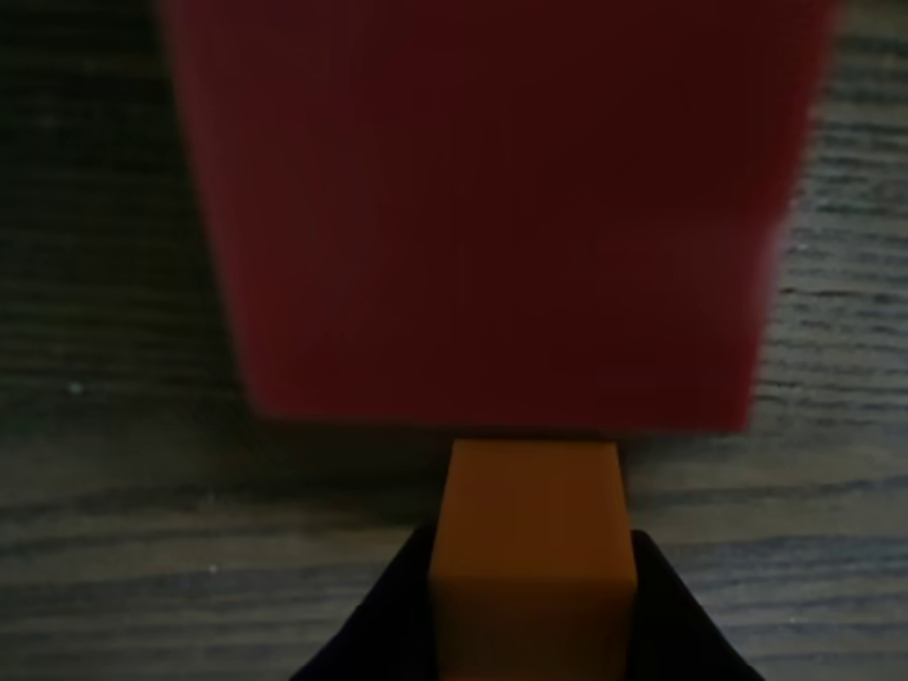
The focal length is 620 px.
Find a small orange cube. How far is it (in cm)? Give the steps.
Position in the image: (530, 551)
Edge pixels: (432, 559), (634, 559)
Size in the image = 634 - 432 = 202 px
Physical size ≈ 2.6 cm
Depth = focal length * physical size / size in the image = 620 * 2.6 / 202 = 8.0 cm
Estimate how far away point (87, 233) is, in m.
0.08
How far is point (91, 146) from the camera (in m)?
0.08
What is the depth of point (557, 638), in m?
0.08
